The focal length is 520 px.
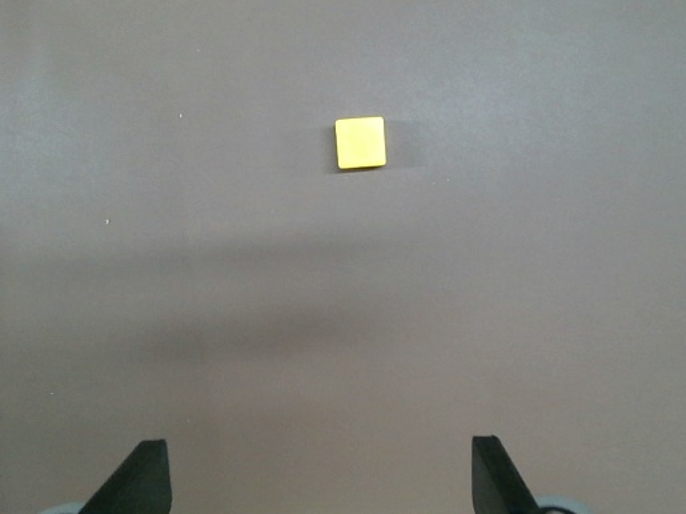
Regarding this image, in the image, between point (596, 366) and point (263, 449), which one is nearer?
point (596, 366)

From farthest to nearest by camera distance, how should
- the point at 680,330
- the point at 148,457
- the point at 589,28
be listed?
1. the point at 680,330
2. the point at 589,28
3. the point at 148,457

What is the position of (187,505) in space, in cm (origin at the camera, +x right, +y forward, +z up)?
(-20.5, 67.8, -32.8)

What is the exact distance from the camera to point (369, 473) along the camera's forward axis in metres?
0.651

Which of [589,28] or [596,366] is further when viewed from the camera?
[596,366]

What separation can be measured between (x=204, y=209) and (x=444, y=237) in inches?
11.09

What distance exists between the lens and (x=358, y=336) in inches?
24.44

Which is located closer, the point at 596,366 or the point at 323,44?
the point at 323,44

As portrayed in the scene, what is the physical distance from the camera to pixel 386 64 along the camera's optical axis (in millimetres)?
566

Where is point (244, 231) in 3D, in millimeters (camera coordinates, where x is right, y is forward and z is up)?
(-115, 609, 31)

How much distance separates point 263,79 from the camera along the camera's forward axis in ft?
1.898

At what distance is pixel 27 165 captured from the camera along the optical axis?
2.021 ft

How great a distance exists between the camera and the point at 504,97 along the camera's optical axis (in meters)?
0.562

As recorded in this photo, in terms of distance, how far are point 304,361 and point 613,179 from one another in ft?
1.363

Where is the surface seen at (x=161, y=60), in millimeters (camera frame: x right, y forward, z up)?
(-204, 584, 222)

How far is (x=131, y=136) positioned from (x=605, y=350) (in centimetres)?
61.0

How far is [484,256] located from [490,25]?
0.252m

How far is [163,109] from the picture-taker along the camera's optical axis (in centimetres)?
59.3

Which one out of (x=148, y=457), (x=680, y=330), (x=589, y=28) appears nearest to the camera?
(x=148, y=457)

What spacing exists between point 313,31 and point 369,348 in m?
0.368

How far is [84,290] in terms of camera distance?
63.8 centimetres

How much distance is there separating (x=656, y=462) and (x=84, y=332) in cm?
72.6

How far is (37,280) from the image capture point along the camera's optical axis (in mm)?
640
